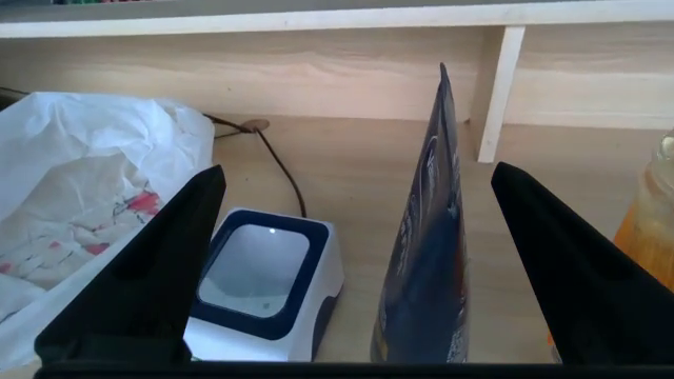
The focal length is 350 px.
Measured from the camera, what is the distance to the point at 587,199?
35.8 centimetres

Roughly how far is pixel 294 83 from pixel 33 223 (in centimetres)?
37.3

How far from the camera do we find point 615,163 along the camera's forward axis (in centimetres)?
39.7

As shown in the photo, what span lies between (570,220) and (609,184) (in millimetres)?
367

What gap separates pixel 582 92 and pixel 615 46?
0.057 m

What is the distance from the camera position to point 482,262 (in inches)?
12.13

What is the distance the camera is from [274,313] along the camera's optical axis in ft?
0.698

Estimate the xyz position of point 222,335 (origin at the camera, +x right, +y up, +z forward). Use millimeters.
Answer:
(-68, -87, 206)

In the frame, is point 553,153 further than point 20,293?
Yes

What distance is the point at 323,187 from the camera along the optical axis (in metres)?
0.413

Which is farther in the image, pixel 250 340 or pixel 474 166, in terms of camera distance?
pixel 474 166

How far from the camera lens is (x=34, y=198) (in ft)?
1.371

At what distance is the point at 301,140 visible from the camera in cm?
50.1

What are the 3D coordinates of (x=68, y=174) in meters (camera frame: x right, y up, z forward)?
(-0.348, 0.021, 0.446)

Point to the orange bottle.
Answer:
(651, 225)

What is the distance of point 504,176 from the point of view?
11.2 centimetres

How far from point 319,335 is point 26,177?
16.19 inches

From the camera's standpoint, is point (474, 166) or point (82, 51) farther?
point (82, 51)
